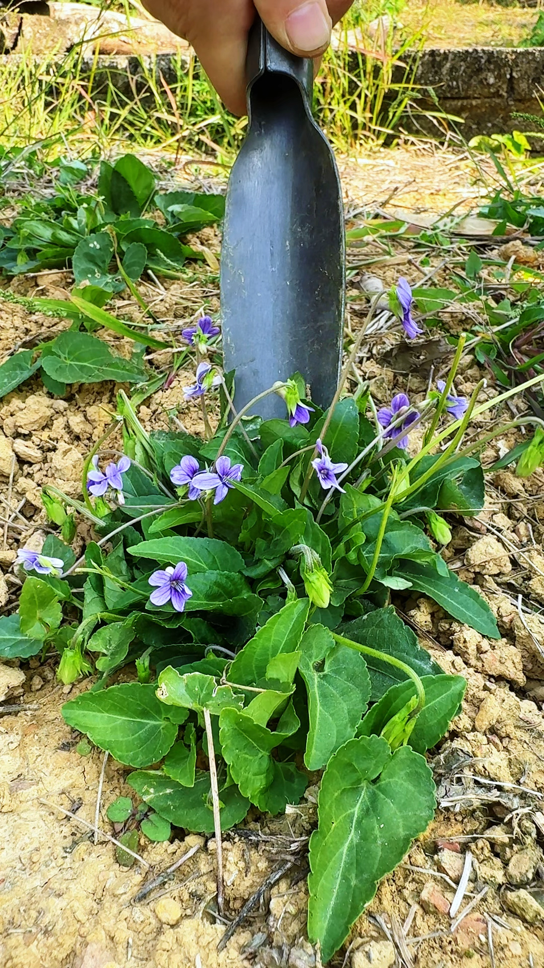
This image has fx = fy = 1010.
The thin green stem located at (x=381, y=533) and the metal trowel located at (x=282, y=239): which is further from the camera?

metal trowel

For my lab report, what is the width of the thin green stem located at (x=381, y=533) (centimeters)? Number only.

0.2

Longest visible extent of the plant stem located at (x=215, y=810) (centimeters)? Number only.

5.5

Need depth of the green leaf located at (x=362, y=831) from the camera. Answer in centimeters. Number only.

26.1

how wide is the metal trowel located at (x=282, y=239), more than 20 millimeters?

Yes.

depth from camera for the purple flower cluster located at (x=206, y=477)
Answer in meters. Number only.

0.297

